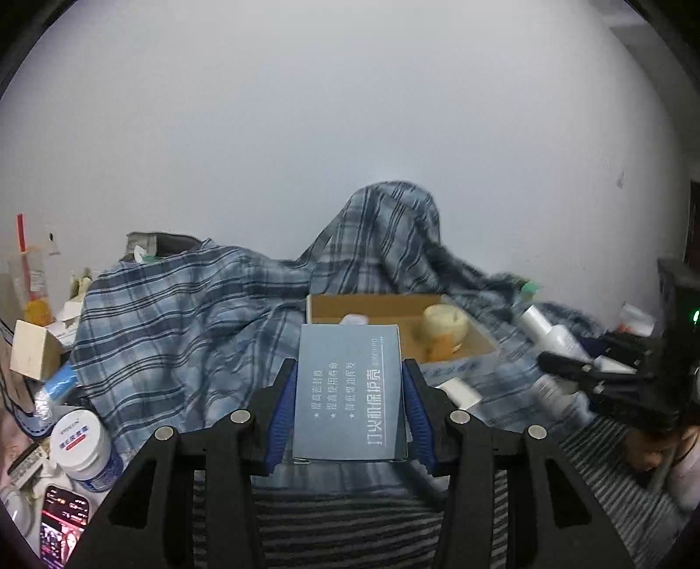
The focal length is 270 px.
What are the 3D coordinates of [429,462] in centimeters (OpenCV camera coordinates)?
(2.3, 4.7, 6.3)

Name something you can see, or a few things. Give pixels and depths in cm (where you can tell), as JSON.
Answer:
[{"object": "wooden block", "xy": [33, 355]}, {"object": "cream jar", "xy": [444, 331], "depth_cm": 35.3}, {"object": "white pill jar", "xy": [81, 442]}, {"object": "blue plaid cloth", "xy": [184, 315], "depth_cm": 32.0}, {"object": "flat blue-grey box", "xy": [348, 394], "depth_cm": 10.5}, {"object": "open cardboard tray", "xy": [372, 302], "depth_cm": 44.6}]

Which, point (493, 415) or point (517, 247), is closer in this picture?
point (493, 415)

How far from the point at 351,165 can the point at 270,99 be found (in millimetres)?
238

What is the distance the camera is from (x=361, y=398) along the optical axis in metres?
0.104

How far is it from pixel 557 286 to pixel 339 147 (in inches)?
34.39

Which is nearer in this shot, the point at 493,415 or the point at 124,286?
the point at 493,415

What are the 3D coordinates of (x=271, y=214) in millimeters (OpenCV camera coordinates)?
(-169, -174, 544)

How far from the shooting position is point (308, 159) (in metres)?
0.512

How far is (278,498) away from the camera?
127 millimetres

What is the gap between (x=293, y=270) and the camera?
18.59 inches

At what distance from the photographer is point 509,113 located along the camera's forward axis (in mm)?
513

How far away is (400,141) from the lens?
1.720 feet

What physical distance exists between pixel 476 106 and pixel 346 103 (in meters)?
0.336

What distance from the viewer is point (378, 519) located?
123mm

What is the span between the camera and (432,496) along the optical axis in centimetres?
14.4

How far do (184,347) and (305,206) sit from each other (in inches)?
15.25

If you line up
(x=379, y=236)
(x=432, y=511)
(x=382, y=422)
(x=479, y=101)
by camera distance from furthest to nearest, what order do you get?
(x=479, y=101) > (x=379, y=236) > (x=432, y=511) > (x=382, y=422)
